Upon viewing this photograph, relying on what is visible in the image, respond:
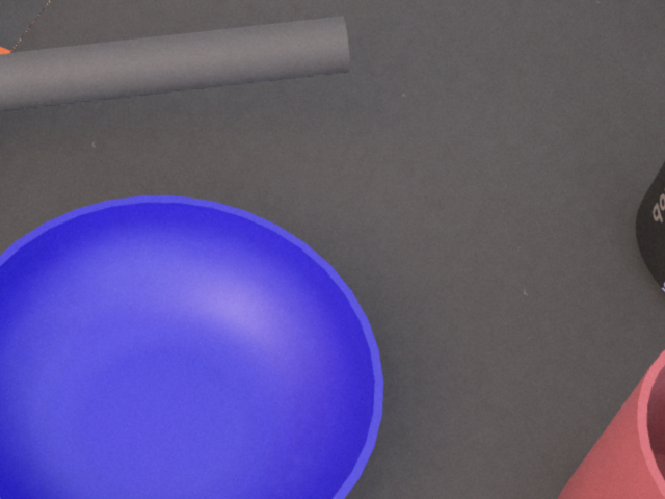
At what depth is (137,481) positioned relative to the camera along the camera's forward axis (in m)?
0.444

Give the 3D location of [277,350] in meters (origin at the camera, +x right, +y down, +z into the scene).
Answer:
(-0.020, 0.038, 0.478)

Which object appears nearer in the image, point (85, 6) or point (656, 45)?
point (85, 6)

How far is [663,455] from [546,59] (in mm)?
210

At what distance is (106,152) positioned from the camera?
53.3 cm

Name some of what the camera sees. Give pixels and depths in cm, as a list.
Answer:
- bowl (162,361): 47.4 cm

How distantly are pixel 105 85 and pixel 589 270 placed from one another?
0.703 ft

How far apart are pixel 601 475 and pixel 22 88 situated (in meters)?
0.254

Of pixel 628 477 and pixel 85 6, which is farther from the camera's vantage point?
pixel 85 6

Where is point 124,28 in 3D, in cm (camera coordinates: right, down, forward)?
(-9.4, -10.0, 57.6)

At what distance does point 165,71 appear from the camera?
0.486 m

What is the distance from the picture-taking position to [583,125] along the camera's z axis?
1.929 feet

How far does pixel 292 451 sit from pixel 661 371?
13.2 centimetres

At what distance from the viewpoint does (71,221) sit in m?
0.460

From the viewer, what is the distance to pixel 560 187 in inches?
22.17

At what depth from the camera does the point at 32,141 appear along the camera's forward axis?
52.9 cm

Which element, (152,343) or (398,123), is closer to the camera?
(152,343)

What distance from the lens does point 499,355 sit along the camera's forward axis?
19.91 inches
